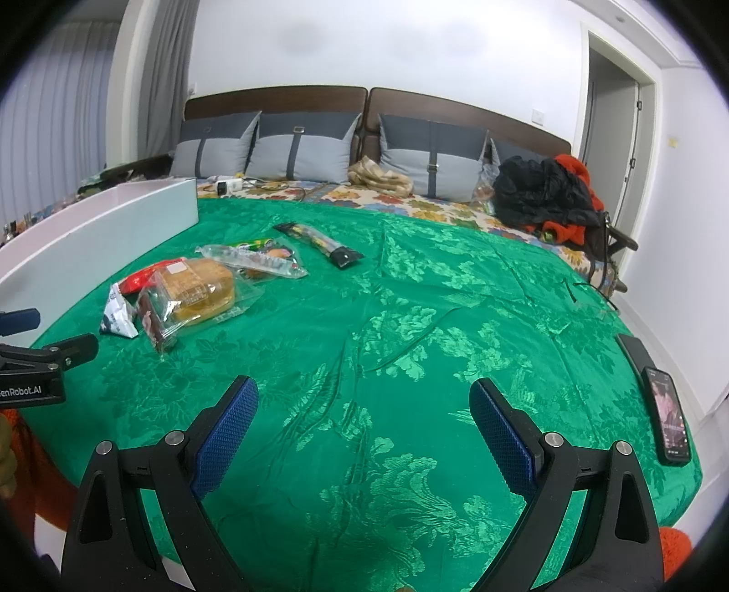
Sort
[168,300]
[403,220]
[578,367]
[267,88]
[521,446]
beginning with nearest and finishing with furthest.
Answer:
[521,446]
[168,300]
[578,367]
[403,220]
[267,88]

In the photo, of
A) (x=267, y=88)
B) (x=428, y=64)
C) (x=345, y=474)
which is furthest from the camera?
(x=267, y=88)

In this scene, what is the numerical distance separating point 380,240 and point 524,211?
95.0 cm

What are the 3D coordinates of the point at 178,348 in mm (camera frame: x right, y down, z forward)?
(-180, 46, 235)

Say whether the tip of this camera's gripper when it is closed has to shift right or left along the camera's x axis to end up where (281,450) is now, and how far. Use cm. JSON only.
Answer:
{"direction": "left", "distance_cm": 5.7}

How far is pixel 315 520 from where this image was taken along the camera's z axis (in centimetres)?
13.4

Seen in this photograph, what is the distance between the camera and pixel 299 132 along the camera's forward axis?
4.152 feet

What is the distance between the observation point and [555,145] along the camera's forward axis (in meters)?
1.220

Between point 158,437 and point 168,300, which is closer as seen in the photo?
point 158,437

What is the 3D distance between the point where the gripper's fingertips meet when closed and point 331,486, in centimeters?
9.2

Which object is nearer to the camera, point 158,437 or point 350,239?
point 158,437

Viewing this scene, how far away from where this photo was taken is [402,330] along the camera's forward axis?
30.1 centimetres

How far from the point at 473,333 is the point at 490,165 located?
1.317 m

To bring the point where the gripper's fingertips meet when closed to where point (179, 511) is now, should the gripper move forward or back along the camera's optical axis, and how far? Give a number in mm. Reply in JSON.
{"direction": "back", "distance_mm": 90}

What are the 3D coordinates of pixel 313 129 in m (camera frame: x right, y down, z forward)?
(-0.247, -0.906, 1.272)

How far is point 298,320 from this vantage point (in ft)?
0.973

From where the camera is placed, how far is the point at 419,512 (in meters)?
0.144

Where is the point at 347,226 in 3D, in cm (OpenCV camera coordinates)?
(-2.6, -15.6, 56.6)

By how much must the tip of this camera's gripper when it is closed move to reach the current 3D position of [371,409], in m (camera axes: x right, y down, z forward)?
(0.008, 0.049, 0.085)

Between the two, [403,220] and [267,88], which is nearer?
[403,220]

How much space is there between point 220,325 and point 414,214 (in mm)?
863

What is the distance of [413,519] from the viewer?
139mm

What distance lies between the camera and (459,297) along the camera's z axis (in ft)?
1.225

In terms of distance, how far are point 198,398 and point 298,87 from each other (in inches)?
68.91

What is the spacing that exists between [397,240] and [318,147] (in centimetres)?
104.5

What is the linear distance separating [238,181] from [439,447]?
126.3 centimetres

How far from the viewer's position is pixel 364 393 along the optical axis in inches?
8.96
